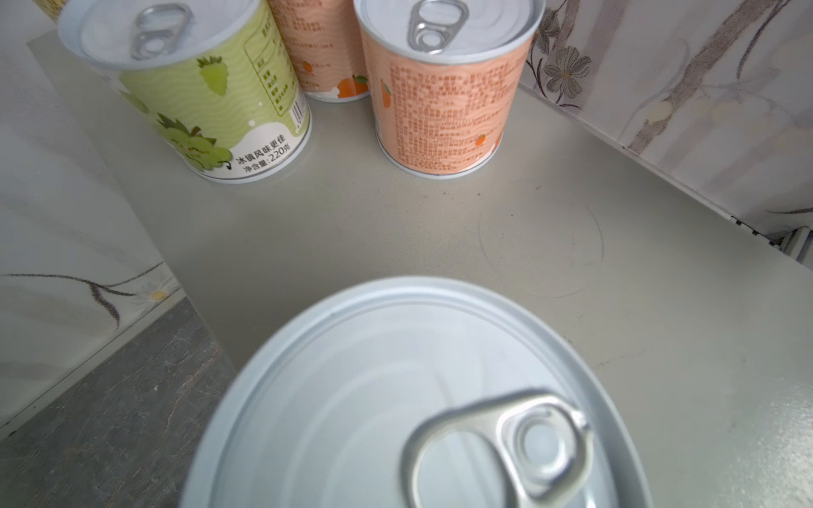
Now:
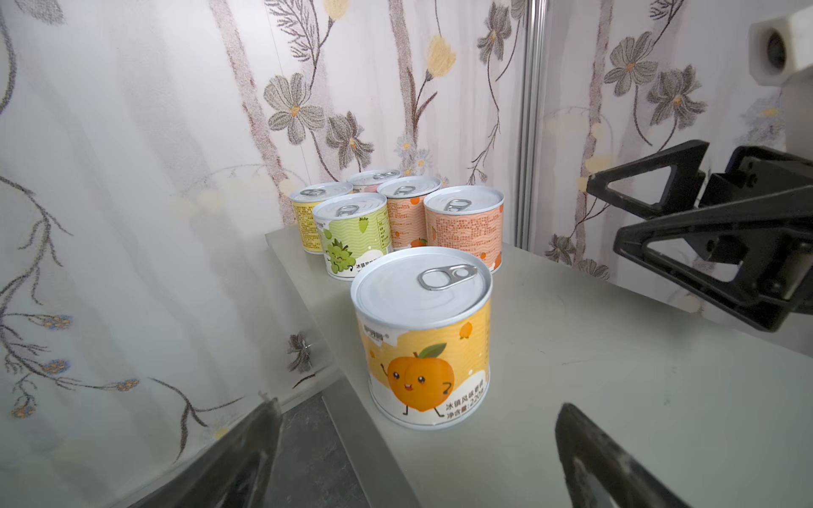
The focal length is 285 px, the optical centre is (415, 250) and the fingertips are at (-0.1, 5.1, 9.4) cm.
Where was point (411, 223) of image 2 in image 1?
[332, 45]
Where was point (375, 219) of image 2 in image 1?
[244, 55]
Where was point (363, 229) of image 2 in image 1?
[219, 86]
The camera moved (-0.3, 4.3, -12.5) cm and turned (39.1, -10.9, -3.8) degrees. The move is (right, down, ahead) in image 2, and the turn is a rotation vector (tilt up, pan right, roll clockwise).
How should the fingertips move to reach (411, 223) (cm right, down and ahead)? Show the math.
Same point in image 1: (332, 45)
Lens distortion: small, but non-square pixels can throw off triangulation
Estimated depth ≈ 30.7 cm
Right of the camera ≈ -0.4 cm
Down from the camera ≈ -2.7 cm
From the fingertips = (right, down, depth) - fingertips = (-0.4, -2.7, 30.7) - (-0.1, 5.1, 9.4) = (-0.3, -7.8, 21.3) cm
Between the fingers? no
